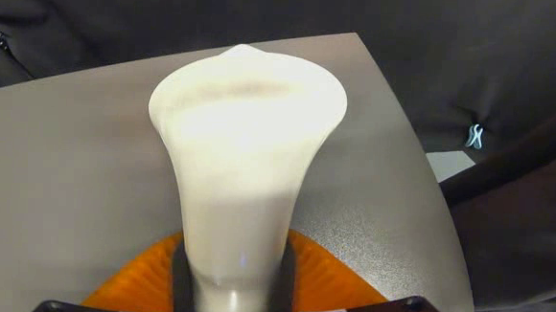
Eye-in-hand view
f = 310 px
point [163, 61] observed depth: 22 centimeters.
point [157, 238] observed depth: 16 centimeters.
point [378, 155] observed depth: 20 centimeters.
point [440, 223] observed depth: 17 centimeters.
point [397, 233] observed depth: 17 centimeters.
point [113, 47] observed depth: 62 centimeters.
